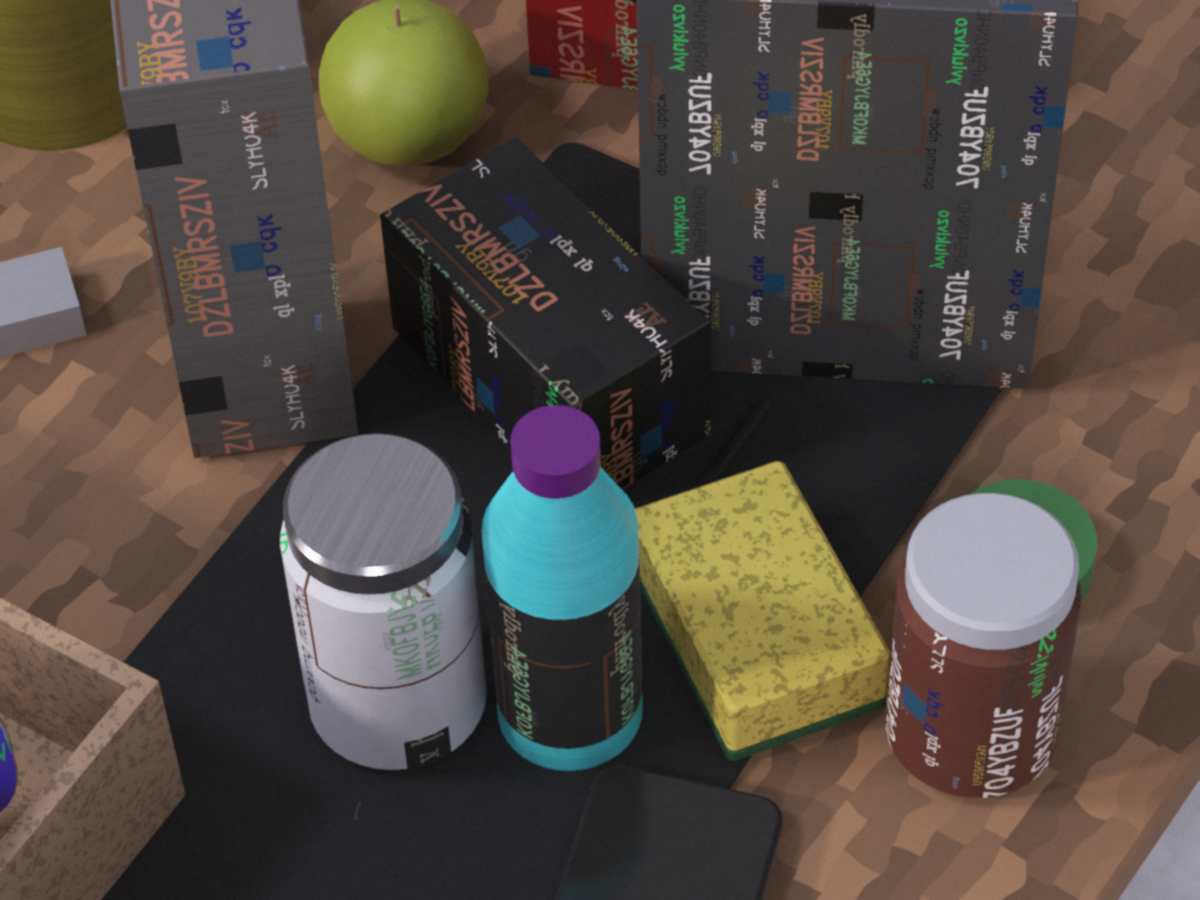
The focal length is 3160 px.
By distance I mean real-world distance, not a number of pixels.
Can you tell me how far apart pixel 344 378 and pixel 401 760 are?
16.6 cm

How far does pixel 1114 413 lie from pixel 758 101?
218 millimetres

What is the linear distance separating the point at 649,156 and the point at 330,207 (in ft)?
0.690

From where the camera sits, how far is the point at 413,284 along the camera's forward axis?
49.59 inches

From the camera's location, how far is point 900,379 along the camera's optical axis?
4.200 ft

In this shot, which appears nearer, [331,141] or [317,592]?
[317,592]

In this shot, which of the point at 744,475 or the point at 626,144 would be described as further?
the point at 626,144

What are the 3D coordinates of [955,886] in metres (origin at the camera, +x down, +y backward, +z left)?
(0.158, -1.140, -0.128)

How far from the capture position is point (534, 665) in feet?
3.675

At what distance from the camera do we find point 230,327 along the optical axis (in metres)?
1.207

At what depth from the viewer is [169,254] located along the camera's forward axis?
1.170m

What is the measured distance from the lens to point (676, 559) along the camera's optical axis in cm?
118.6

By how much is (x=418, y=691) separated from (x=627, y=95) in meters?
0.364

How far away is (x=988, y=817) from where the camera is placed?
45.57 inches

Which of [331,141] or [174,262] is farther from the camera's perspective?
[331,141]

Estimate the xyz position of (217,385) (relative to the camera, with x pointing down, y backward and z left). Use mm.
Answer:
(-25, -1232, 149)

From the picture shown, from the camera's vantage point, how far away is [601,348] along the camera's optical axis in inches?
47.40
